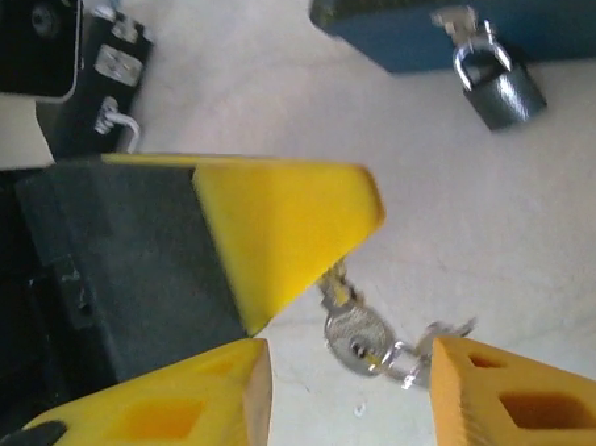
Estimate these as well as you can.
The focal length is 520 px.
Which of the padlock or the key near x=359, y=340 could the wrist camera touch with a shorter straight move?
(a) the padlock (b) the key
(b)
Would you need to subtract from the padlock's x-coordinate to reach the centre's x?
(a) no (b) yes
(b)
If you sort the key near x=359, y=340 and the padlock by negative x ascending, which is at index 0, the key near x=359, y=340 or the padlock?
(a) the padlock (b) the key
(a)
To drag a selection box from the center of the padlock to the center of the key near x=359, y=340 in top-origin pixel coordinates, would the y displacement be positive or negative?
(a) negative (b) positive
(b)
